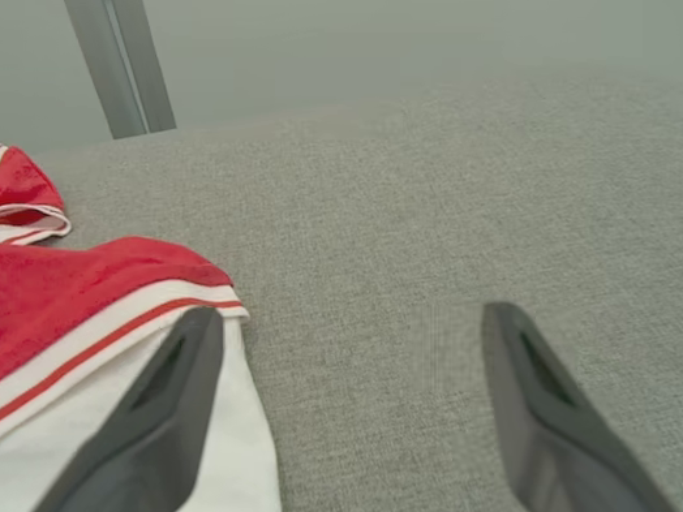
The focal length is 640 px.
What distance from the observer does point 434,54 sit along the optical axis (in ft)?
2.436

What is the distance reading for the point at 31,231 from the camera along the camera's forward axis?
31.0 centimetres

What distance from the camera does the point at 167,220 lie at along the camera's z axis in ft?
1.056

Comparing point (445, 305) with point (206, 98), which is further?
point (206, 98)

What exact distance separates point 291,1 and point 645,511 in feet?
2.274

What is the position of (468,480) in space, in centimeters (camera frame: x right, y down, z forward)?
(3.8, 6.8, 19.4)

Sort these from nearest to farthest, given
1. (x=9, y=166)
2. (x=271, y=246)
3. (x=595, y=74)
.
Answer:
(x=271, y=246), (x=9, y=166), (x=595, y=74)

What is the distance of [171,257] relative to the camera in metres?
0.231

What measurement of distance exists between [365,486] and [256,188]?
0.192 meters

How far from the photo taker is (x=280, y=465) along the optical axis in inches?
7.93

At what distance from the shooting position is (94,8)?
2.159ft

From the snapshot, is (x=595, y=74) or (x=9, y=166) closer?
(x=9, y=166)

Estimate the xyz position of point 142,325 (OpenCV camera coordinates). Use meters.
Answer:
(-0.065, 0.023, 0.207)

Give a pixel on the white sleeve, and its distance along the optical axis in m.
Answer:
(228, 510), 0.177 m

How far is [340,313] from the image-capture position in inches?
10.02

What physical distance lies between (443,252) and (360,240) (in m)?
0.038

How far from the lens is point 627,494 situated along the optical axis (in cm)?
7.0

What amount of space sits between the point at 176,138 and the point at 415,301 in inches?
9.55
